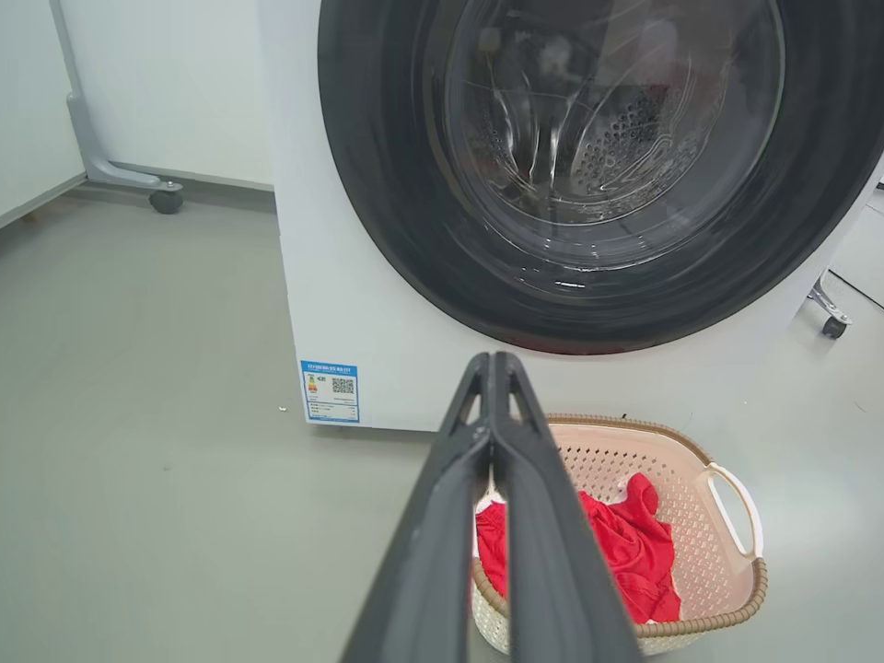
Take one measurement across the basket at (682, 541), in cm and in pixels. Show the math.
Physical span ≈ 22.8 cm
Edges: (632, 420), (719, 628)
Span in pixels = √((719 - 632)² + (628 - 420)²) = 225 px
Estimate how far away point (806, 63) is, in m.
0.374
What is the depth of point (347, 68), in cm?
35.5
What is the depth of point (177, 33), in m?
0.988
